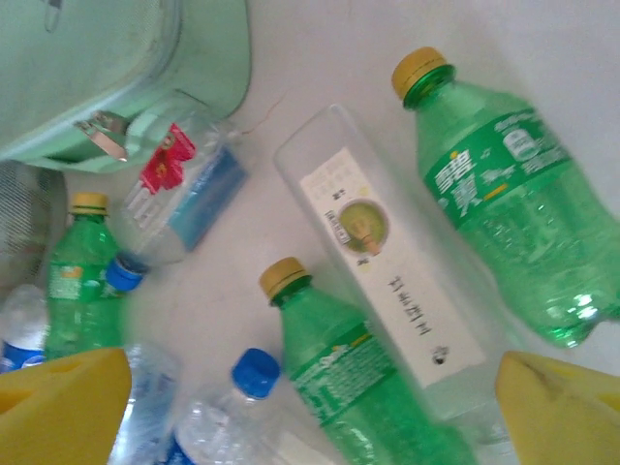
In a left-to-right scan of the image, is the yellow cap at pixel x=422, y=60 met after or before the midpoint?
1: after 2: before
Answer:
1
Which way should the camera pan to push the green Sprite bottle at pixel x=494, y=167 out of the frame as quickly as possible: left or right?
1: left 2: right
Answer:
1
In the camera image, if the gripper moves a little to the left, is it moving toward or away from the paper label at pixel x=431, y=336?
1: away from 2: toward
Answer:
1
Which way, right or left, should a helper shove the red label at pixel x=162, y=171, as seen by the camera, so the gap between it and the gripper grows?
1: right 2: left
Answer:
2
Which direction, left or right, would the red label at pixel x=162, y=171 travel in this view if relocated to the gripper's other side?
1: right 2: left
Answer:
1
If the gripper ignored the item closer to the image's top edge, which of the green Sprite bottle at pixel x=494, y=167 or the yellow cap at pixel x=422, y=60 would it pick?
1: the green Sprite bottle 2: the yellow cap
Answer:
1
